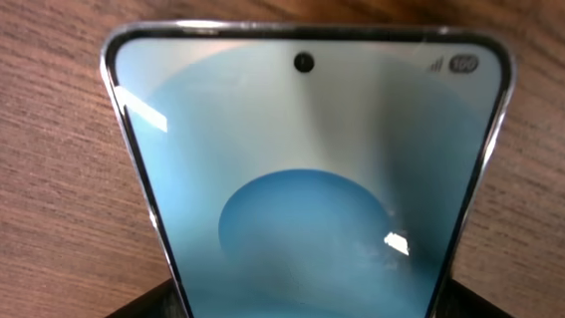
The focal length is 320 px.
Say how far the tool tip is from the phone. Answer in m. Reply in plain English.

roughly 0.054 m

